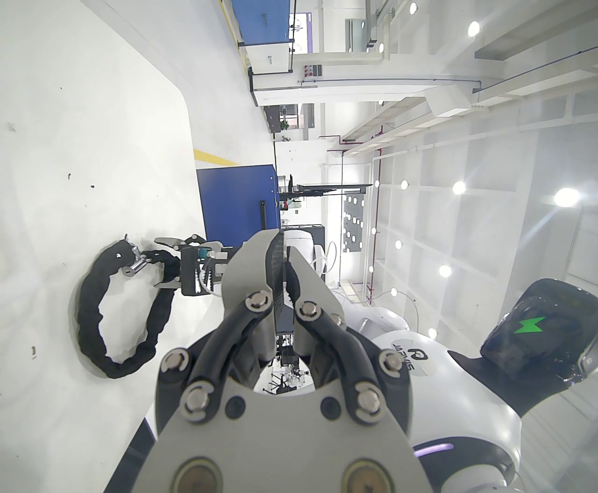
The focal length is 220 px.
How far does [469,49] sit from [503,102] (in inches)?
42.08

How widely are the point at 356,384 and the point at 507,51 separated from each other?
5.651 m

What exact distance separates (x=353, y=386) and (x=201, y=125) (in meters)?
2.766

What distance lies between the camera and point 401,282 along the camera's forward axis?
5898 millimetres

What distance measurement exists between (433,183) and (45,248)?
19.933ft

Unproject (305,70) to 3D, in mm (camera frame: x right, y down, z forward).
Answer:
(406, -3738, 4491)

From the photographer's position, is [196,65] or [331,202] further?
[331,202]

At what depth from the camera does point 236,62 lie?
390.7 cm

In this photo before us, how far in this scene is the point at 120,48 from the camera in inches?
12.74

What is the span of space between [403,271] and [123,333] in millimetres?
6506

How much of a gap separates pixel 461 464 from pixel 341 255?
7.023 m

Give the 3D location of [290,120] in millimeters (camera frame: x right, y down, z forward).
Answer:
(152, -3933, 6668)

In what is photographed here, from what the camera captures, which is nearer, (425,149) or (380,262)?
(425,149)

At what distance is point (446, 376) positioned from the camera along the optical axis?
37.4 centimetres

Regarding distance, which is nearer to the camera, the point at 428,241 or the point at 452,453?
the point at 452,453

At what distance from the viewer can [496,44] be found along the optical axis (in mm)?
2997

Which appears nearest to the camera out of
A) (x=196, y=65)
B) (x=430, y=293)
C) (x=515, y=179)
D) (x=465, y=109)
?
(x=196, y=65)

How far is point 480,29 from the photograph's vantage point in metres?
3.067

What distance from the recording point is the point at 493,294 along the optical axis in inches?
143.88

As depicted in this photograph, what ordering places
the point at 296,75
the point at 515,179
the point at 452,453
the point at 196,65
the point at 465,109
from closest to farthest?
the point at 452,453, the point at 196,65, the point at 515,179, the point at 465,109, the point at 296,75

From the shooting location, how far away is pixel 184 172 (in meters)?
0.558

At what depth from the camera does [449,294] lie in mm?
4532

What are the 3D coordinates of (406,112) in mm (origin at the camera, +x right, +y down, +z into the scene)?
(3083, -3531, 5530)
